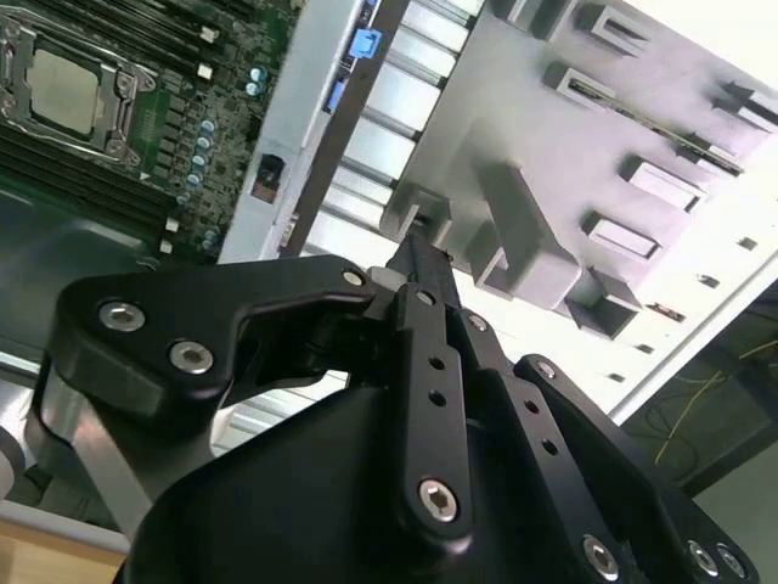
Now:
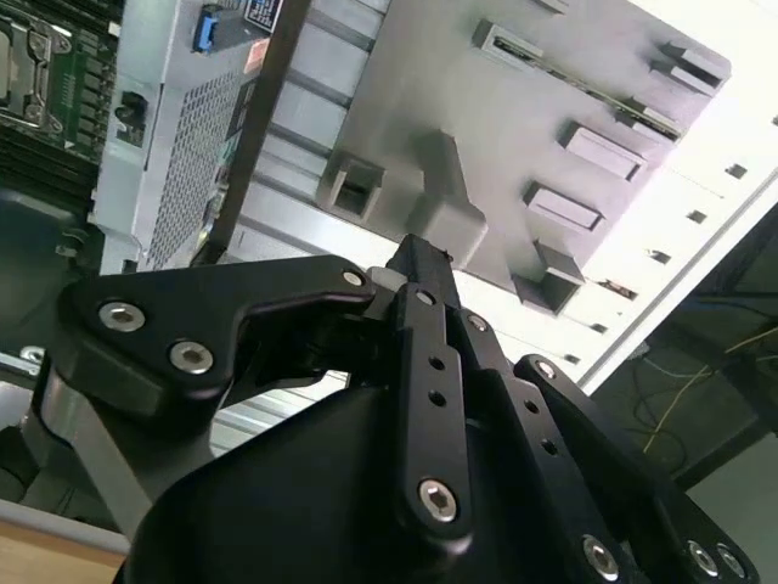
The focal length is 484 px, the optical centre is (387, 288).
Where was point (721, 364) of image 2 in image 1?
[734, 370]
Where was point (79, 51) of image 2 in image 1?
[162, 89]
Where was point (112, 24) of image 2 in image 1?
[202, 67]
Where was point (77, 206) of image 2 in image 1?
[149, 235]
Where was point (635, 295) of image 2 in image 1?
[683, 317]
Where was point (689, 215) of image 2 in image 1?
[740, 242]
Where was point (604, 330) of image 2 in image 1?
[651, 351]
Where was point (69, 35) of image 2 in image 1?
[155, 75]
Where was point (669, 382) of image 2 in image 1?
[682, 388]
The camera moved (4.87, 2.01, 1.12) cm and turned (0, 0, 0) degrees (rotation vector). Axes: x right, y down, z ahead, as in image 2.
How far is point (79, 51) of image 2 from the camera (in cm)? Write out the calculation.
Match in image 1: (162, 89)
Lens distortion: small
Corrected for the turn = (162, 89) rotated by (0, 0, 0) degrees = (162, 89)
Disparity in x = 162 - 79 = 83 px
Pixels from centre = 162 - 387 = -225 px
Depth = (focal length · move right - pixels from centre · move ahead) / disparity = (484 · 4.87 - (-225) · 1.12) / 83 = (2357.08 - (-252)) / 83 = 2609.08 / 83 = 31.4 cm
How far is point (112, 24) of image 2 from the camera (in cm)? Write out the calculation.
Match in image 1: (202, 67)
Lens distortion: small
Corrected for the turn = (202, 67) rotated by (0, 0, 0) degrees = (202, 67)
Disparity in x = 202 - 112 = 90 px
Pixels from centre = 202 - 387 = -185 px
Depth = (focal length · move right - pixels from centre · move ahead) / disparity = (484 · 4.87 - (-185) · 1.12) / 90 = (2357.08 - (-207.2)) / 90 = 2564.28 / 90 = 28.5 cm
